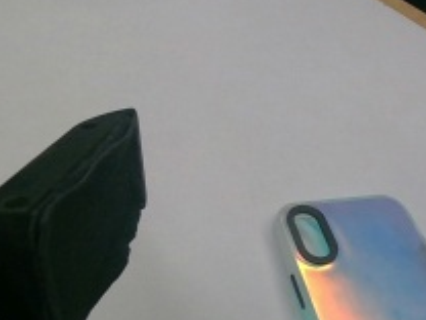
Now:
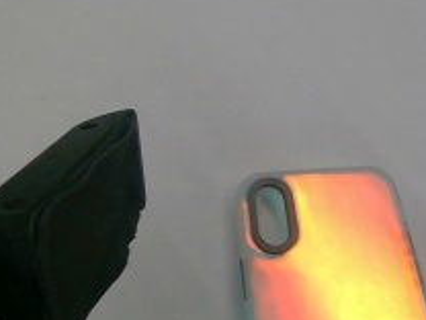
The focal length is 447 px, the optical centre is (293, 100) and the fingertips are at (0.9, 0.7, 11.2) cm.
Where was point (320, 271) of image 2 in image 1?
[362, 278]
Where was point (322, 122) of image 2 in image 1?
[333, 163]
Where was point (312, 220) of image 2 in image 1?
[345, 237]
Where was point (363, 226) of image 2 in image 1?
[389, 240]
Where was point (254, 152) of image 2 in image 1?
[281, 188]
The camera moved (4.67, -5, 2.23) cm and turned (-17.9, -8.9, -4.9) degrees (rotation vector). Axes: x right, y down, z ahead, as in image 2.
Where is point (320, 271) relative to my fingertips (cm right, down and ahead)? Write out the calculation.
Same point in image 1: (362, 278)
Lens distortion: small
Without the rotation = (362, 278) rotated by (17.9, 8.9, 4.9) degrees = (419, 141)
Disparity in y = 141 - 271 = -130 px
Pixels from centre = 141 - 100 = 41 px
Depth = (focal length * move down - pixels from centre * move ahead) / disparity = (447 * (-5) - 41 * 2.23) / (-130) = (-2235 - 91.43) / (-130) = -2326.43 / (-130) = 17.9 cm
Right of the camera = (x - centre x) * depth / focal length = (320 - 293) * 17.9 / 447 = 1.1 cm
Down from the camera = (y - centre y) * depth / focal length = (271 - 100) * 17.9 / 447 = 6.8 cm
Offset = (right, down, depth) - fingertips = (1.1, 6.8, 17.9) - (0.9, 0.7, 11.2) = (0.2, 6.1, 6.7) cm
Would the fingertips close on that exact spot? no
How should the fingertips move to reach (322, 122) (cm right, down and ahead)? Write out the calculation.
Same point in image 1: (333, 163)
Lens distortion: small
Without the rotation = (333, 163) rotated by (17.9, 8.9, 4.9) degrees = (406, 28)
Disparity in y = 28 - 122 = -94 px
Pixels from centre = 28 - 100 = -72 px
Depth = (focal length * move down - pixels from centre * move ahead) / disparity = (447 * (-5) - (-72) * 2.23) / (-94) = (-2235 - (-160.56)) / (-94) = -2074.44 / (-94) = 22.1 cm
Right of the camera = (x - centre x) * depth / focal length = (322 - 293) * 22.1 / 447 = 1.4 cm
Down from the camera = (y - centre y) * depth / focal length = (122 - 100) * 22.1 / 447 = 1.1 cm
Offset = (right, down, depth) - fingertips = (1.4, 1.1, 22.1) - (0.9, 0.7, 11.2) = (0.5, 0.4, 10.9) cm
Would the fingertips close on that exact spot? no
